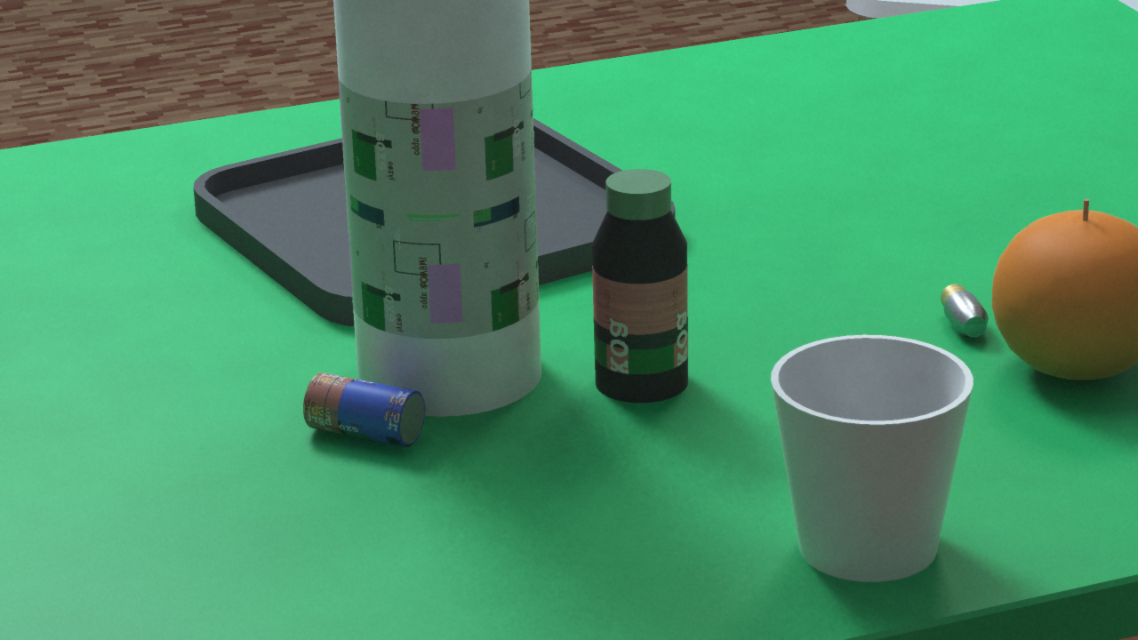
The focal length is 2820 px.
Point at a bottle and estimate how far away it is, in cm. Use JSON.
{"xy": [640, 292], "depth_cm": 129.3}
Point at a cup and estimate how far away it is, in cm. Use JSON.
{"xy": [870, 468], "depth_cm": 113.1}
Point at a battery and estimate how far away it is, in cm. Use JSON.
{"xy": [364, 409], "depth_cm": 127.5}
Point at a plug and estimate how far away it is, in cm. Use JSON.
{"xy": [964, 311], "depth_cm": 136.3}
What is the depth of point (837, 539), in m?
1.156
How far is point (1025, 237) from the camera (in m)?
1.309
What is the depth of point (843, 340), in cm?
119.0
